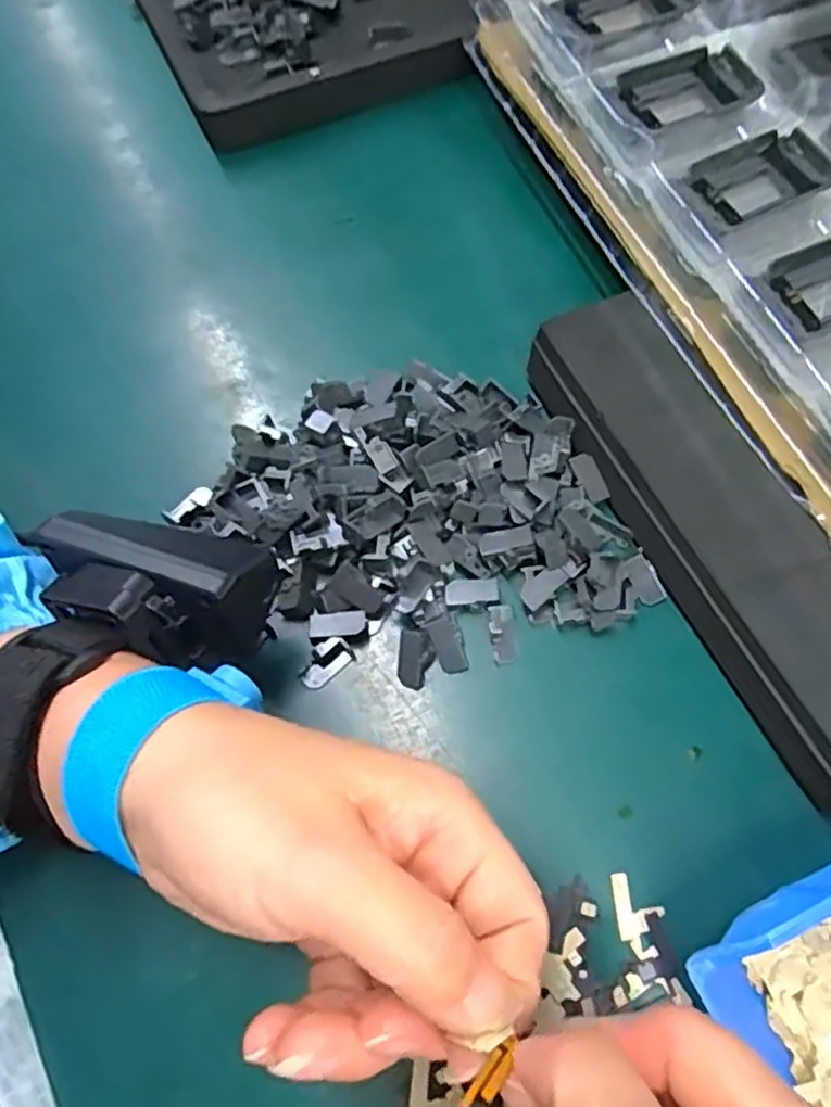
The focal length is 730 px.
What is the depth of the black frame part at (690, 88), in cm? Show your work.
Edge pixels: (624, 107), (749, 68)
Real size: about 5.8 cm
Size in pixels = sqrt((749 - 624)^2 + (107 - 68)^2) = 131 px
Distance from the camera = focal length * real size / size in pixels = 730 * 5.8 / 131 = 32.3 cm
